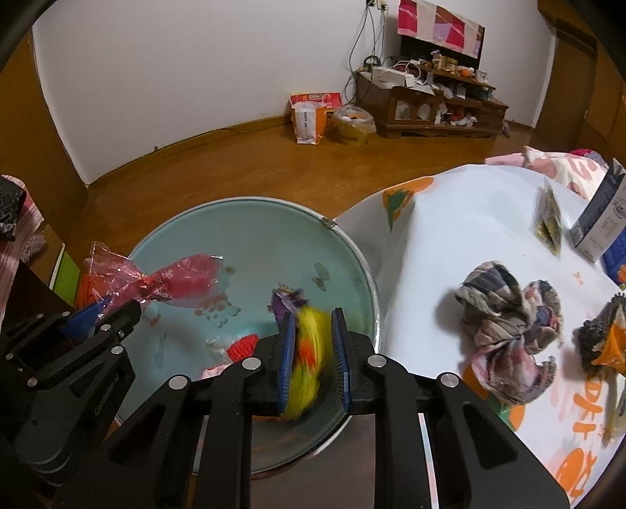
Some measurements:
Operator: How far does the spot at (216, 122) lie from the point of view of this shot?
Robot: 60.2 in
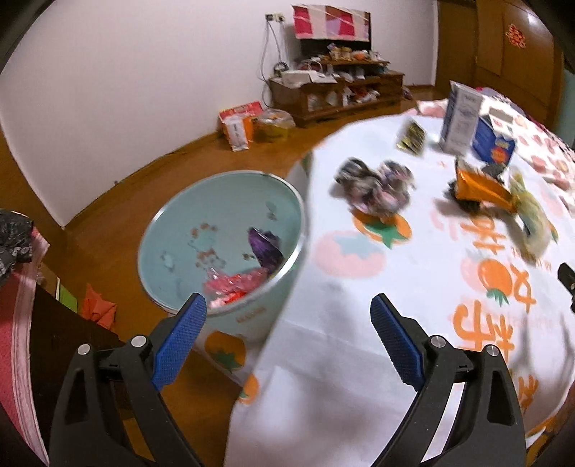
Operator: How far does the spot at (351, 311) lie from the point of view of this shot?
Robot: 6.4 in
